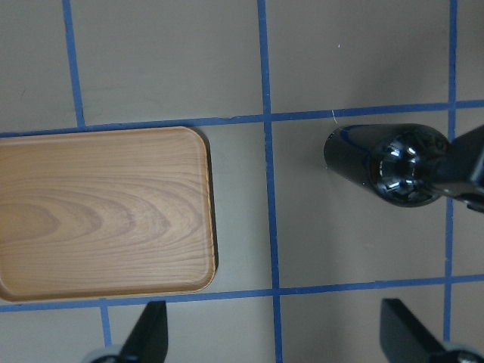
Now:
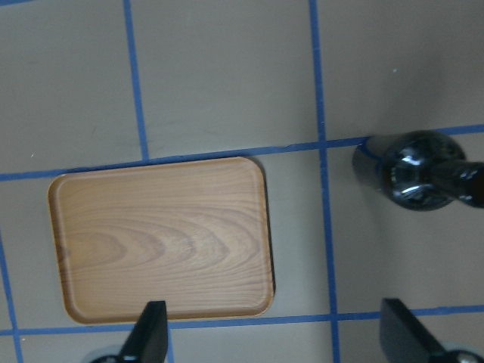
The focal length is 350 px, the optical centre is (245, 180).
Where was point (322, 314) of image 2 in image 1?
[264, 289]
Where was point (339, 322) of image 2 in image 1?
[281, 297]
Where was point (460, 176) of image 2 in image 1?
moved
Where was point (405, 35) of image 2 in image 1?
[353, 9]
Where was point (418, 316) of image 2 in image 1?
[356, 290]
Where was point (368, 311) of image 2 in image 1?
[309, 285]
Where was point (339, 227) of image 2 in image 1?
[282, 201]
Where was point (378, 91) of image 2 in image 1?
[324, 65]
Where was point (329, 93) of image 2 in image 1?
[276, 64]
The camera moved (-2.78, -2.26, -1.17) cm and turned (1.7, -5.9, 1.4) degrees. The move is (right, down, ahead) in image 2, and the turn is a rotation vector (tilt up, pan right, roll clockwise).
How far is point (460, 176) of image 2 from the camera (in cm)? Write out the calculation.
In image 1: it moved, so can't triangulate
Estimated depth ≈ 23.2 cm
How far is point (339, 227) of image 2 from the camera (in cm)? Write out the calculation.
In image 1: (282, 201)
Lens distortion: small
With the camera's turn undone = (282, 201) rotated by (-1.7, 5.9, -1.4) degrees = (320, 211)
Disparity in x = 320 - 339 = -19 px
Pixels from centre = 320 - 245 = 75 px
Depth = (focal length * move right - pixels from centre * move ahead) / disparity = (350 * (-2.78) - 75 * (-1.17)) / (-19) = (-973 - (-87.75)) / (-19) = -885.25 / (-19) = 46.6 cm
